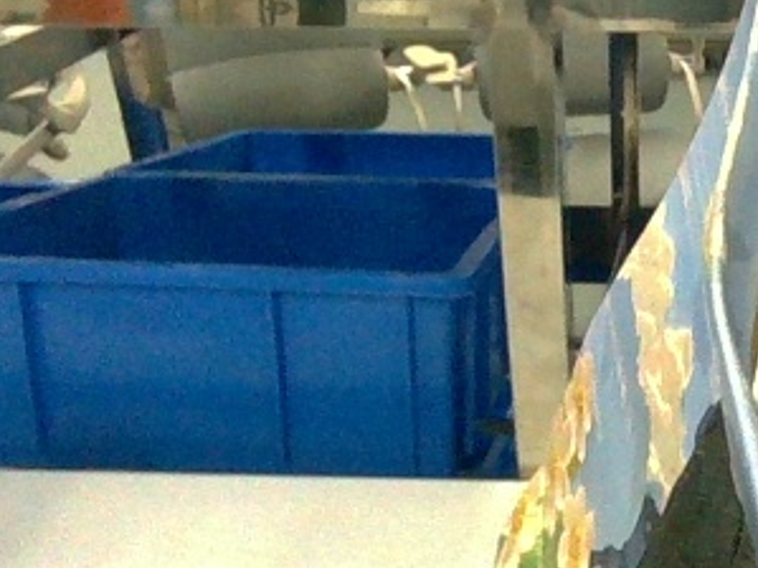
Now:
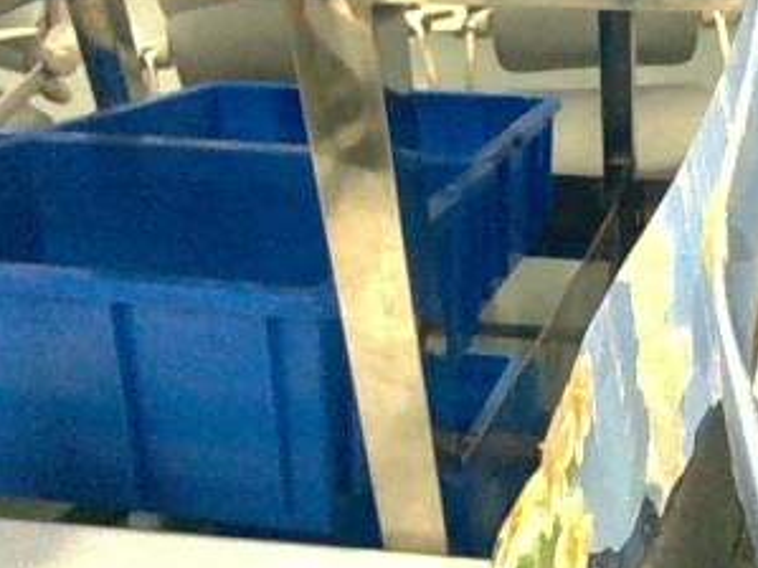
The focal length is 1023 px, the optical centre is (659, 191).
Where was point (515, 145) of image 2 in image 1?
hidden
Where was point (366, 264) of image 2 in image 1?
[527, 235]
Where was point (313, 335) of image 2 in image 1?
[444, 312]
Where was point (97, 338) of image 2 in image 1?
[256, 322]
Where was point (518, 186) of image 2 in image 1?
hidden
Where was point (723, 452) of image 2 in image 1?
on the gripper
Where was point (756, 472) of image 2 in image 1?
on the gripper
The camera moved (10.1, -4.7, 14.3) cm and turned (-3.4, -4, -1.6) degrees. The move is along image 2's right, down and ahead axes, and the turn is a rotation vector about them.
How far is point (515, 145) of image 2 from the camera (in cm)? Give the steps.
Match in image 1: hidden, so can't triangulate
Depth ~ 103.0 cm
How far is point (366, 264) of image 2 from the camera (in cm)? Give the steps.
Match in image 1: (527, 235)
Lens distortion: small
Corrected for the turn = (527, 235) rotated by (3.4, 4, 1.6) degrees = (599, 171)
Parallax in x = 599 - 366 = 233 px
Pixels from centre = 599 - 659 = -60 px
Depth = (focal length * move right - pixels from centre * move ahead) / parallax = (1023 * 10.1 - (-60) * 14.3) / 233 = (10332.3 - (-858)) / 233 = 11190.3 / 233 = 48.0 cm
